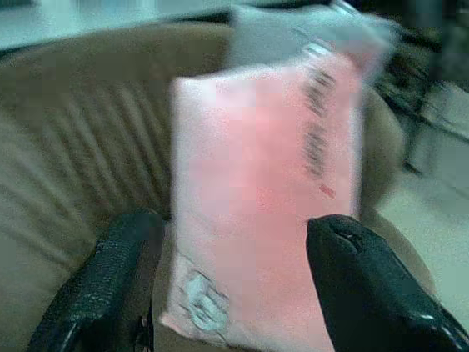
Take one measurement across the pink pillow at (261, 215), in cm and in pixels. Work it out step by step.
Real span ≈ 37.9 cm
Endpoints: (254, 349), (270, 65)
Apparent span = √((270 − 254)² + (349 − 65)²) = 284 px
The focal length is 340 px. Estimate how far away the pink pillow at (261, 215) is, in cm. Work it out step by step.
Depth = focal length × real span ÷ apparent span = 340 × 37.9 ÷ 284 = 45.4 cm
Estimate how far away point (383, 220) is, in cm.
70.0
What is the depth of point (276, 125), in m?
0.413
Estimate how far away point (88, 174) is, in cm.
60.4
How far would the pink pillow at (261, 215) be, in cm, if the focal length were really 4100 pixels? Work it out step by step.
Depth = focal length × real span ÷ apparent span = 4100 × 37.9 ÷ 284 = 547.1 cm
